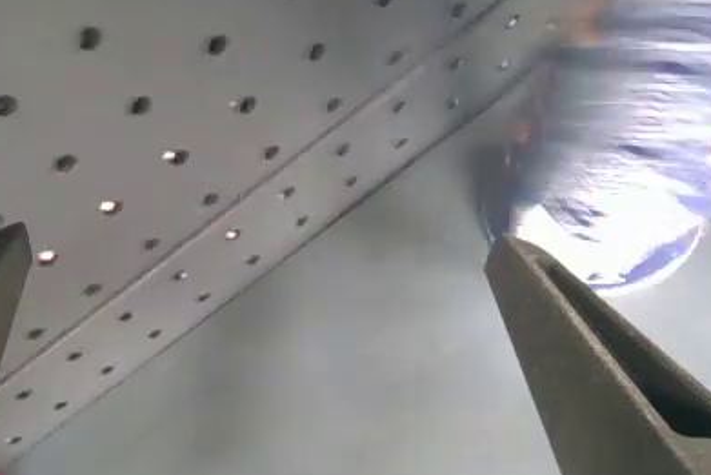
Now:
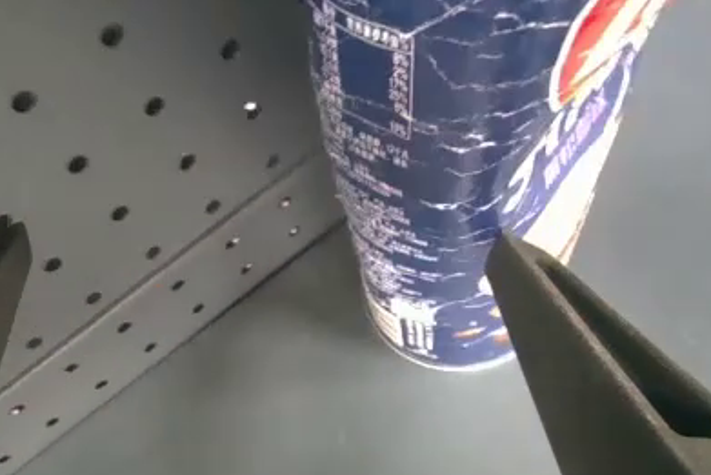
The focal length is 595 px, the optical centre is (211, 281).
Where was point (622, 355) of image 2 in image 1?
on the gripper
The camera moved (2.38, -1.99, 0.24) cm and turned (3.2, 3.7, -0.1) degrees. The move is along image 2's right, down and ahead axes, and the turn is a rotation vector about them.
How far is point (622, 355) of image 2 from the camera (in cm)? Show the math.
Same point in image 1: it moves with the camera, so can't triangulate
Estimated depth ≈ 9.2 cm
